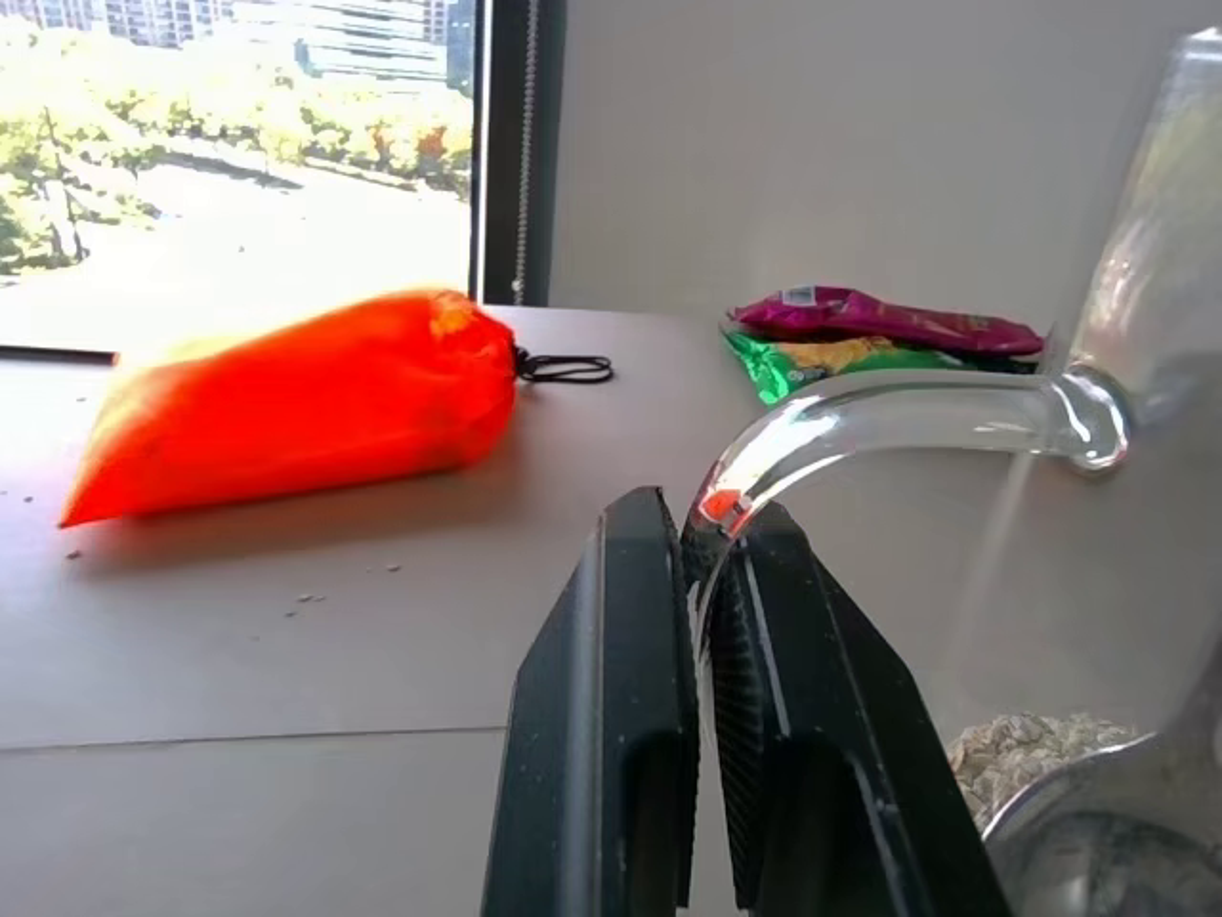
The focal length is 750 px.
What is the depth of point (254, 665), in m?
0.20
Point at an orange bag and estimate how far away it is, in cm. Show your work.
Location: (289, 402)
Opposite edges: (90, 431), (514, 364)
Size in pixels = sqrt((514 - 90)^2 + (431 - 364)^2) = 429 px
Physical size ≈ 16.3 cm
Distance = focal length * physical size / size in pixels = 750 * 16.3 / 429 = 28.5 cm
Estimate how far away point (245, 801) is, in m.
0.16
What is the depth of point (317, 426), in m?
0.27
